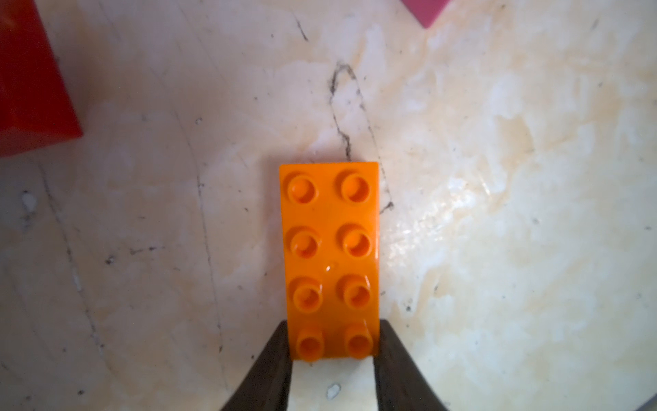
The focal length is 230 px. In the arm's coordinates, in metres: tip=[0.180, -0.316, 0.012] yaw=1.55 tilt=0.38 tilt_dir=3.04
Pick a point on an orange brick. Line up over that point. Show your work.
Orange brick: pixel (330, 249)
Spot straight below the gripper: (332, 333)
Error right in the picture ≈ -0.001 m
Error up in the picture ≈ 0.037 m
Picture right, in the arm's axes = (cos(yaw), sin(yaw)) = (cos(1.55), sin(1.55)) = (0.021, 1.000)
Picture up, in the arm's axes = (-sin(yaw), cos(yaw)) = (-1.000, 0.021)
Move = error right × picture right + error up × picture up = -0.001 × (0.021, 1.000) + 0.037 × (-1.000, 0.021) = (-0.037, 0.000) m
Target = tip + move = (0.180, -0.316) + (-0.037, 0.000) = (0.143, -0.316) m
Length of the move = √((-0.037)² + 0.000²) = 0.037 m
Lined up before moving (within 0.02 m)? 0.037 ≥ 0.02, so no
